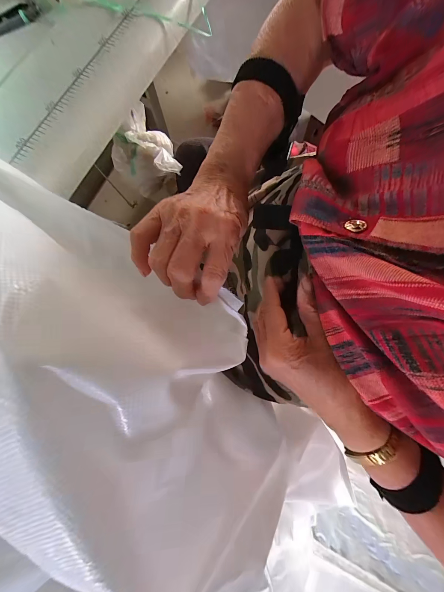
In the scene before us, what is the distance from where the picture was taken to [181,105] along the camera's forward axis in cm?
91.7

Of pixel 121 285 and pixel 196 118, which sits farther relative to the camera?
pixel 196 118

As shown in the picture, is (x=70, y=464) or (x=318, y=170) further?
(x=318, y=170)

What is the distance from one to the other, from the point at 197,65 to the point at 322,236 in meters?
0.74

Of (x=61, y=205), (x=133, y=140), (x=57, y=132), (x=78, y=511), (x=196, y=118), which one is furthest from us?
(x=196, y=118)

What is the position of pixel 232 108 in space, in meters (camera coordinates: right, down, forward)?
(0.010, -0.181, 0.221)

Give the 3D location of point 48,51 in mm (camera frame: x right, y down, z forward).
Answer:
(-189, -268, 255)

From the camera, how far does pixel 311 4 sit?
0.19 m

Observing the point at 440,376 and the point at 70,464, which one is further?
the point at 70,464

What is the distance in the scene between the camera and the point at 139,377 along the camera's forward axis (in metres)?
0.16

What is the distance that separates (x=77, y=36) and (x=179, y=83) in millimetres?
757

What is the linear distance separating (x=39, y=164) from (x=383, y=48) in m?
0.32

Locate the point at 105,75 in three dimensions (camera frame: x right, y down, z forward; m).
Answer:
(-0.129, -0.247, 0.261)

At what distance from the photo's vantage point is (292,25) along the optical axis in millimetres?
203

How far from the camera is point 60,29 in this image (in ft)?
0.85

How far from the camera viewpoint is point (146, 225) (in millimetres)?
193

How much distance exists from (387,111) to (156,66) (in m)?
0.29

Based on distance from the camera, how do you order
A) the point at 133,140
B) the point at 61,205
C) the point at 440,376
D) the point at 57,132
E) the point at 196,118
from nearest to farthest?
1. the point at 440,376
2. the point at 61,205
3. the point at 57,132
4. the point at 133,140
5. the point at 196,118

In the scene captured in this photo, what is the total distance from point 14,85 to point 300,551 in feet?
3.79

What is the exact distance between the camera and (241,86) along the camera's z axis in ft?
0.72

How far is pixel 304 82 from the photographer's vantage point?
23.2 centimetres

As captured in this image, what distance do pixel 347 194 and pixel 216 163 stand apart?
0.397 ft

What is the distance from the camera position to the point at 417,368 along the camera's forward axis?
0.14 m
